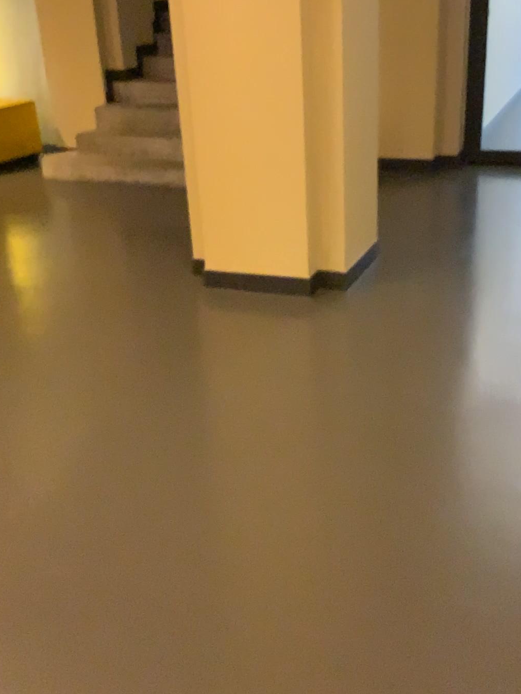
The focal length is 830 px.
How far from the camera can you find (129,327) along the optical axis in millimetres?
3638

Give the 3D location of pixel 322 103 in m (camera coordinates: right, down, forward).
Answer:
(0.27, -1.06, 3.59)

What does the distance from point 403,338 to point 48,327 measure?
1544 mm

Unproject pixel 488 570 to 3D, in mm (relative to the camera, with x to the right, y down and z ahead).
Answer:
(564, 553, 2056)

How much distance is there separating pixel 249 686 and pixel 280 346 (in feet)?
5.72

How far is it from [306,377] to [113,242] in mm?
2133

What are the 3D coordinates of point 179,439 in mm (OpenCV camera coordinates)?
(-265, 301, 2747)

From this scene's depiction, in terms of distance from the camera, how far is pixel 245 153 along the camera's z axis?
145 inches

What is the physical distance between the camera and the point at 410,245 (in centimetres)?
444

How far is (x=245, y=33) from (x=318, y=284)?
116 centimetres

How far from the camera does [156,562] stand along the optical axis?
2.16 metres

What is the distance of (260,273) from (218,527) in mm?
1858

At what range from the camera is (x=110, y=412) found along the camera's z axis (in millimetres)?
2937

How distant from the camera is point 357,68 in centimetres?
372

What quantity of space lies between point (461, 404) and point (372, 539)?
81 centimetres

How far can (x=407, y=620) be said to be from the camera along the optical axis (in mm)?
1914

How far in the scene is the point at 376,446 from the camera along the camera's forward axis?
263 cm

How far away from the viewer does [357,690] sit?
1738mm
